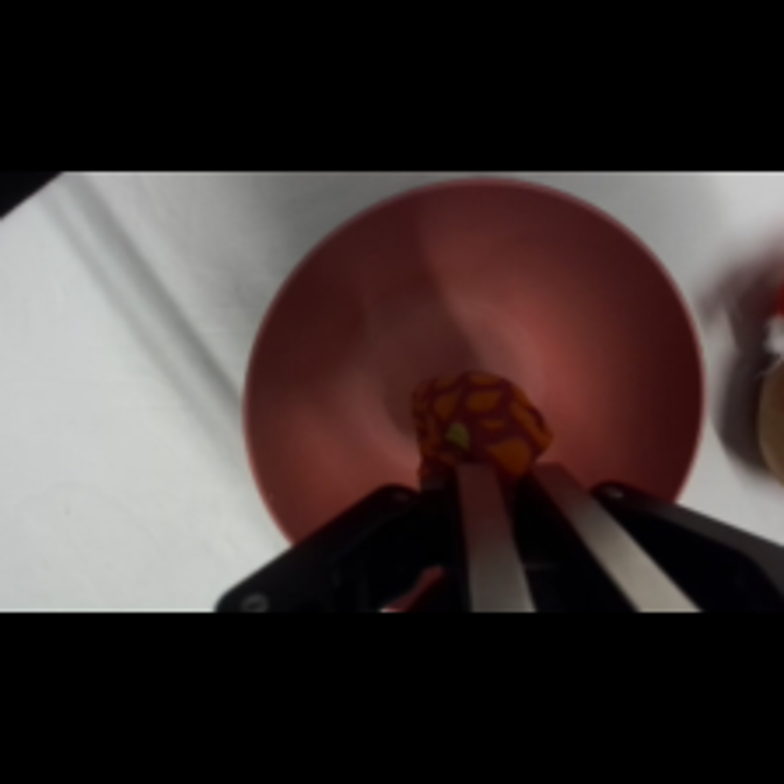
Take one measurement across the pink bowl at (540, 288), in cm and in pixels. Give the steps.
True span ~ 16.3 cm
Edges: (250, 376), (692, 326)
Span in pixels = sqrt((692 - 250)**2 + (376 - 326)**2) = 445 px
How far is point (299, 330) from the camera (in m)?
0.175
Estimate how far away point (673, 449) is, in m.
0.168
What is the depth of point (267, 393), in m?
0.171
